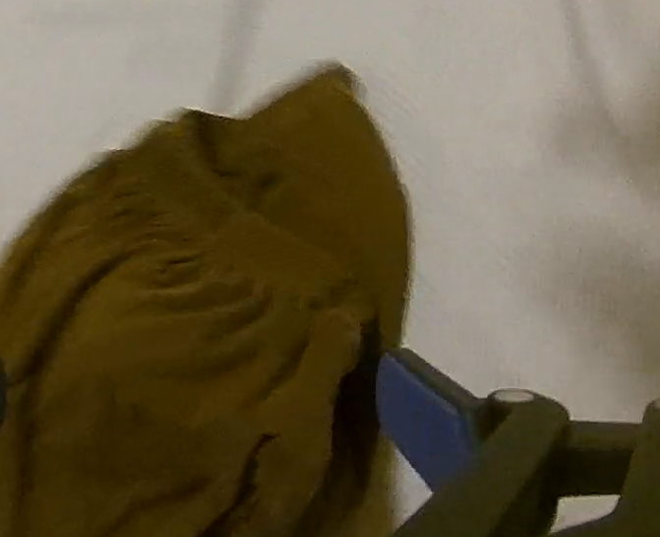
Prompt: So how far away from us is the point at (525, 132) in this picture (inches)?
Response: 10.2 in

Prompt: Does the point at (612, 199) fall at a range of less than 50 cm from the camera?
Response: Yes

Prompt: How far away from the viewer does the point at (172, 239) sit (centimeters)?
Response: 30.8 cm

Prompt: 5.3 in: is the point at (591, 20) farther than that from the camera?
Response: Yes

